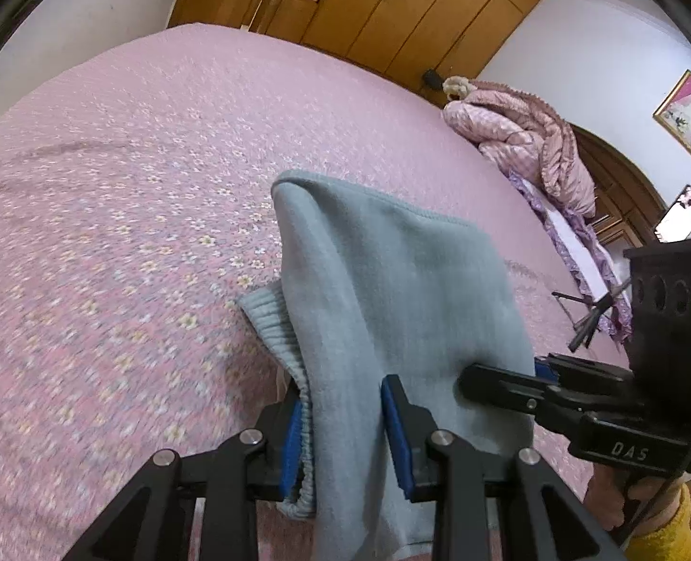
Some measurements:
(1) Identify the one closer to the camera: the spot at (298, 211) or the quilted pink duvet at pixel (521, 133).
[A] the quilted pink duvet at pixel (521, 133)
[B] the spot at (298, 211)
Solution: B
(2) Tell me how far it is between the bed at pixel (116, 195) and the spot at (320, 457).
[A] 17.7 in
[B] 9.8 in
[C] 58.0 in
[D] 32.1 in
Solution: B
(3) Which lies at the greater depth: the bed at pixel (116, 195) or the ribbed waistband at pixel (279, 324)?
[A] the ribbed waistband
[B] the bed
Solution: B
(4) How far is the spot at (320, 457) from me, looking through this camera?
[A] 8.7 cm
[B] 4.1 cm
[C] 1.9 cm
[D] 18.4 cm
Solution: A
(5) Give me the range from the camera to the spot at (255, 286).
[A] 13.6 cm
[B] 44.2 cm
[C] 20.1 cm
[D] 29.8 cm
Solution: C
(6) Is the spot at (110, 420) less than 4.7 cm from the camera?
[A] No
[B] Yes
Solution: A
